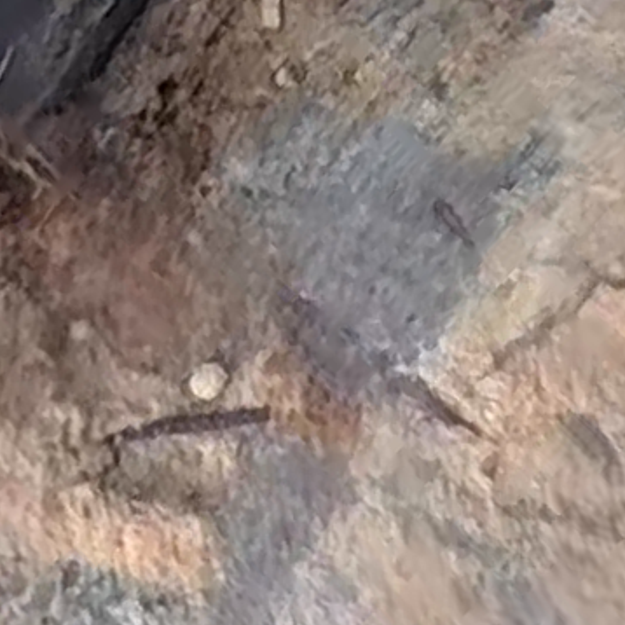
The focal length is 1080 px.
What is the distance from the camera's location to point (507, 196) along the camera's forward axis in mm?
1401

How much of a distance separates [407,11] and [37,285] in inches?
24.29

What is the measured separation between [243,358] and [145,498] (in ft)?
0.679

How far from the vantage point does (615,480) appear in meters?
1.289

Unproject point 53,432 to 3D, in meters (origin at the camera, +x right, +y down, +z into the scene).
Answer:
(-0.313, 0.144, 1.332)

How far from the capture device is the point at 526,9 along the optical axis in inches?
57.56

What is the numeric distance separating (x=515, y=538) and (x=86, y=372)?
0.565 m

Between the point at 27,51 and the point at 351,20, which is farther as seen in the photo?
the point at 351,20

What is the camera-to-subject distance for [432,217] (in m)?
1.399

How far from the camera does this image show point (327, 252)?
55.13 inches

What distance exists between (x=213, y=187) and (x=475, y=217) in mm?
346

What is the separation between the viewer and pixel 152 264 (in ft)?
4.573

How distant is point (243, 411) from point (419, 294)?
0.266 m

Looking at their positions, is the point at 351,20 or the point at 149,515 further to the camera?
the point at 351,20

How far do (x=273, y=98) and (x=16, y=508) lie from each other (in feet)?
2.042

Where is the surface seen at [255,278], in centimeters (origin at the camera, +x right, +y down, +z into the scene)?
(-7.3, -4.4, 140.2)

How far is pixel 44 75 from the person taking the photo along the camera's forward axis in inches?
53.38

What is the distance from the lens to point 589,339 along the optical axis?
1.329 m

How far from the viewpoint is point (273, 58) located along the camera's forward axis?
4.867ft

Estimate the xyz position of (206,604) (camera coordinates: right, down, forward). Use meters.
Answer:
(-0.123, 0.342, 1.288)
